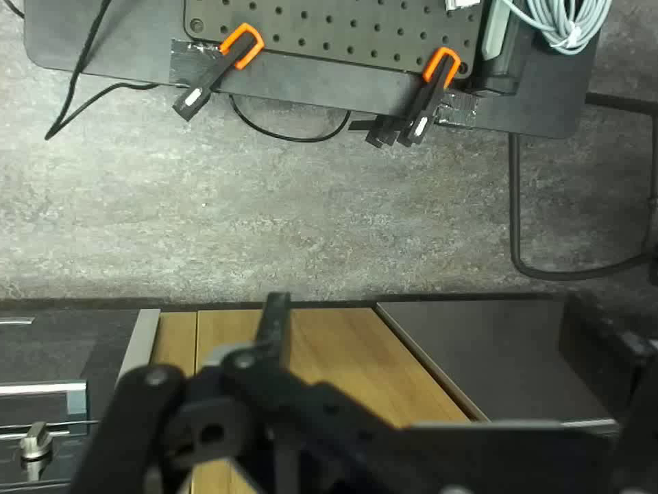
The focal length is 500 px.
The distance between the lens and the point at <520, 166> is 1483mm.
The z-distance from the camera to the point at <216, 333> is 1173mm.
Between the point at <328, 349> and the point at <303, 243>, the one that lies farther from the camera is the point at <303, 243>.
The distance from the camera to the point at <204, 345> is 1097mm.
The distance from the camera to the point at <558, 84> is 585mm.
